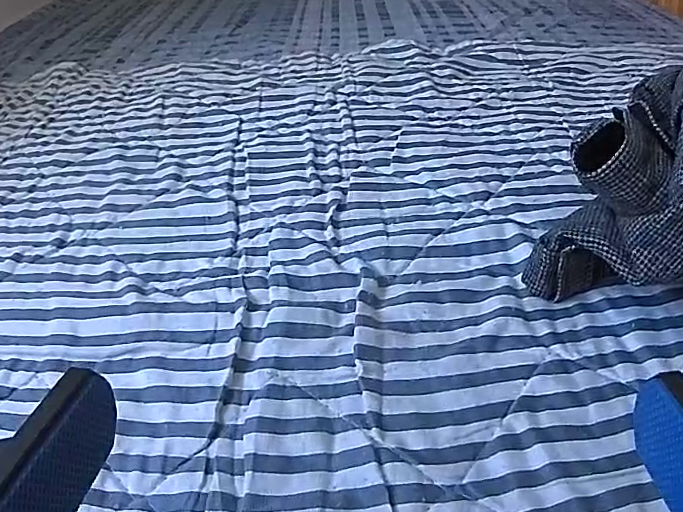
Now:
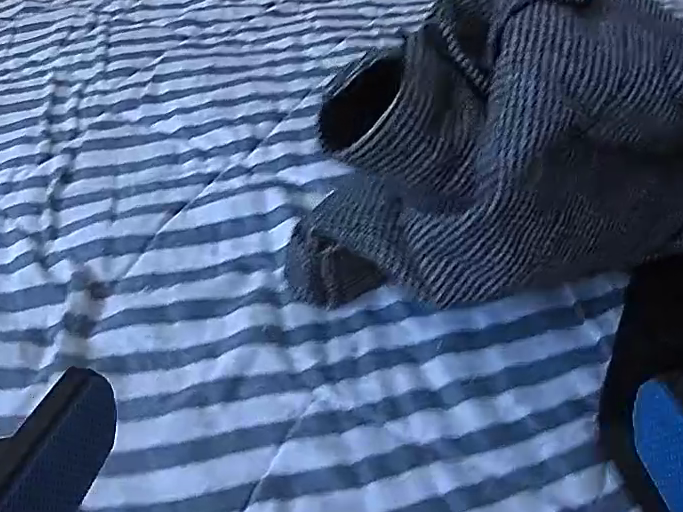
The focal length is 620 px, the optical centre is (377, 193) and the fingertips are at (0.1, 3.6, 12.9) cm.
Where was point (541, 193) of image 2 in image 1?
out of view
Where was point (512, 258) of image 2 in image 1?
out of view
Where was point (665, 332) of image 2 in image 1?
out of view
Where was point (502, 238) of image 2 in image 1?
out of view
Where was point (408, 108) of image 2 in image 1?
[630, 151]
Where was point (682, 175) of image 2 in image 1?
out of view
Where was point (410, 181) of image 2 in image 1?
[630, 195]
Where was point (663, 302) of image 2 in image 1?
out of view
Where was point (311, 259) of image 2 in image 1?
[551, 259]
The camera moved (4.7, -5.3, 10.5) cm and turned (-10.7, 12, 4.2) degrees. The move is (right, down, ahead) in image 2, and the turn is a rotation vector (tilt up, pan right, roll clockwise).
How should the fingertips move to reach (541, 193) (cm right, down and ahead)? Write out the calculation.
In image 1: out of view, so can't triangulate
Estimated depth ≈ 18.2 cm
Right of the camera ≈ 5.0 cm
Down from the camera ≈ 0.0 cm
Offset = (right, down, depth) - fingertips = (5.0, 0.0, 18.2) - (0.1, 3.6, 12.9) = (4.9, -3.6, 5.3) cm
Between the fingers? no
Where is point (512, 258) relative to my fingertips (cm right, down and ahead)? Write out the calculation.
In image 1: out of view, so can't triangulate
Estimated depth ≈ 19.1 cm
Right of the camera = (x - centre x) * depth / focal length = (512 - 377) * 19.1 / 620 = 4.2 cm
Down from the camera = (y - centre y) * depth / focal length = (258 - 193) * 19.1 / 620 = 2.0 cm
Offset = (right, down, depth) - fingertips = (4.2, 2.0, 19.1) - (0.1, 3.6, 12.9) = (4.1, -1.6, 6.2) cm
Between the fingers? no
